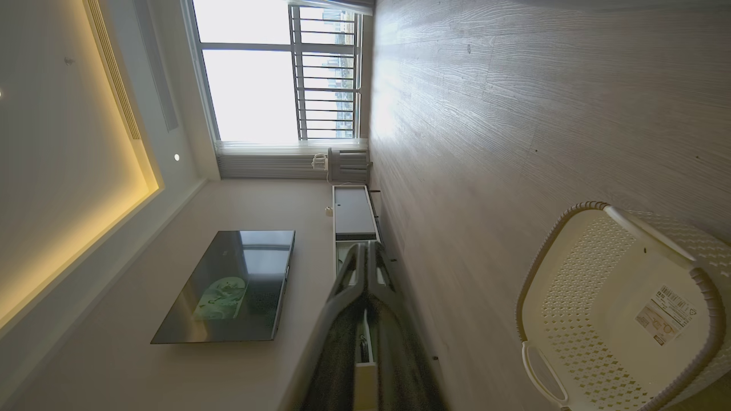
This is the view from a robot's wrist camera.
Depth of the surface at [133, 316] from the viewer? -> About 187.6 centimeters.
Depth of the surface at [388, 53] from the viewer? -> About 230.5 centimeters.
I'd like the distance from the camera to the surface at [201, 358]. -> About 160.5 centimeters.
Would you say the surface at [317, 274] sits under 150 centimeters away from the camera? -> No.
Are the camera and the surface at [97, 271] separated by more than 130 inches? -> No.
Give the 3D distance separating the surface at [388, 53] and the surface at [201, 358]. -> About 252.9 centimeters.
